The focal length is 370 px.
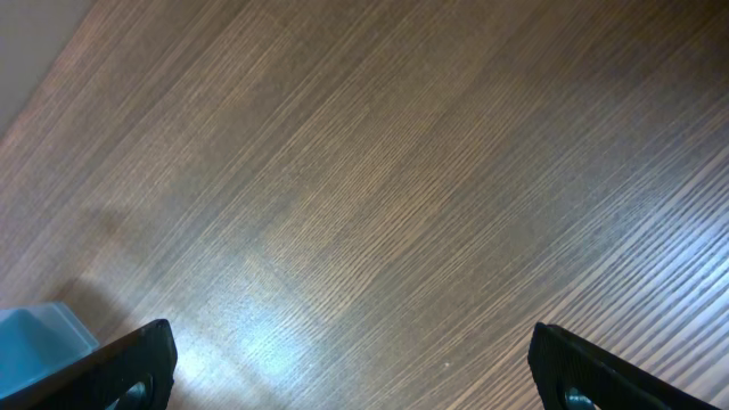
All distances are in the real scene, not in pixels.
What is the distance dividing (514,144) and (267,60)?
226mm

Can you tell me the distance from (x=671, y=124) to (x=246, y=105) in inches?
13.64

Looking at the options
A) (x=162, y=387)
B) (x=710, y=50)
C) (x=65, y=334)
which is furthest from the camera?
(x=65, y=334)

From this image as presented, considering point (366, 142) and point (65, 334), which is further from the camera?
point (65, 334)

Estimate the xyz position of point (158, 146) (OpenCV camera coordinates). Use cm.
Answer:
(-19.4, -5.5, 35.2)

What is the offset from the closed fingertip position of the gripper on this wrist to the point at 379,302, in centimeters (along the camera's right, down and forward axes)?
(1.6, 5.1, 22.5)

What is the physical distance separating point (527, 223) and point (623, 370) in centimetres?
24.7

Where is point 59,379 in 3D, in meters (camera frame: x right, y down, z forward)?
(-0.051, 0.030, 0.062)

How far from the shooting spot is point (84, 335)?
0.358 metres

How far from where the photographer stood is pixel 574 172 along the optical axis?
0.291 metres

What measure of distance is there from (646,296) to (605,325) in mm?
38

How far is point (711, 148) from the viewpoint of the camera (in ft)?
0.900

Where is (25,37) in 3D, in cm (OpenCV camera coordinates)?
(-32.3, -16.0, 35.3)

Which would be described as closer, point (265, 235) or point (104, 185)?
point (265, 235)

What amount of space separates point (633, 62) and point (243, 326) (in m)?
0.394

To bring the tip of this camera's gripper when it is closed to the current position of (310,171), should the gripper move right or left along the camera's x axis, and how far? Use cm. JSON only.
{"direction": "left", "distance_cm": 4.5}

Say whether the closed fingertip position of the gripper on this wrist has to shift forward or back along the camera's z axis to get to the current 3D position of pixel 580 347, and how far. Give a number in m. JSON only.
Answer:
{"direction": "back", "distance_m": 0.019}

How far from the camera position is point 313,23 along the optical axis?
0.323 m

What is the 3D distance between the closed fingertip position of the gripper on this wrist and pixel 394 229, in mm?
223

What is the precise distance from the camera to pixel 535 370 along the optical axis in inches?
3.67

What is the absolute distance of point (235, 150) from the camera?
0.339 meters

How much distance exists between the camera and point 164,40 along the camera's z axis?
0.348m

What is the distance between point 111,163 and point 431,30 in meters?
0.327

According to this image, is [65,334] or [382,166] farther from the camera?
[65,334]

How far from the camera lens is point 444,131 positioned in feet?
1.007

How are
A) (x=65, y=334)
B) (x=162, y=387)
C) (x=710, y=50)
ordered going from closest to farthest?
(x=162, y=387)
(x=710, y=50)
(x=65, y=334)

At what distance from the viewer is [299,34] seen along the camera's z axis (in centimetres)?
32.6
